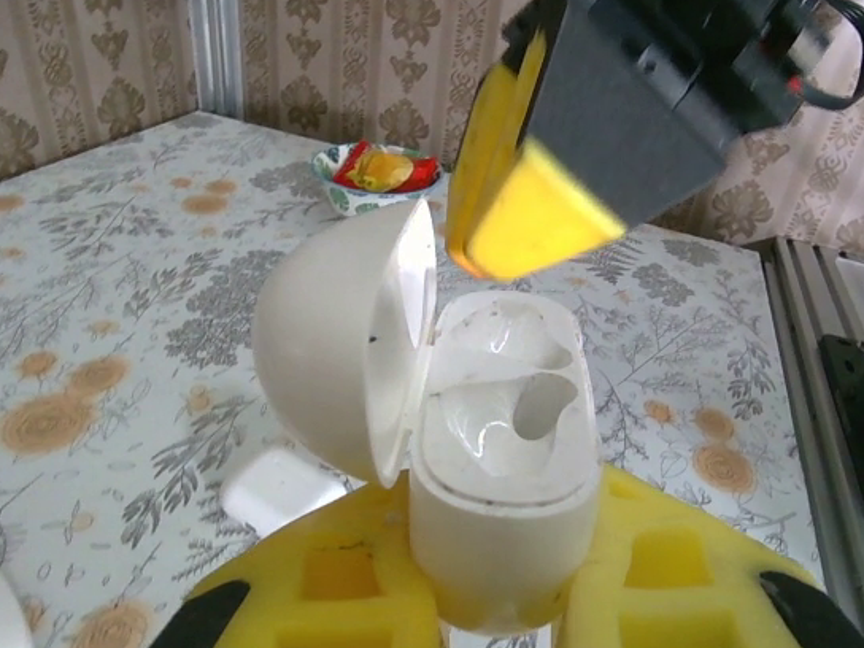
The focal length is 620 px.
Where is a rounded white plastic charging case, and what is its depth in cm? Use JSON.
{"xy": [480, 389], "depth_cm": 7.1}
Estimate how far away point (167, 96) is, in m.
0.754
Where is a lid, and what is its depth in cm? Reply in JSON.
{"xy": [347, 308], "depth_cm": 5.8}
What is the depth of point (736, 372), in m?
0.480
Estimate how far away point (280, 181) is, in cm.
64.8
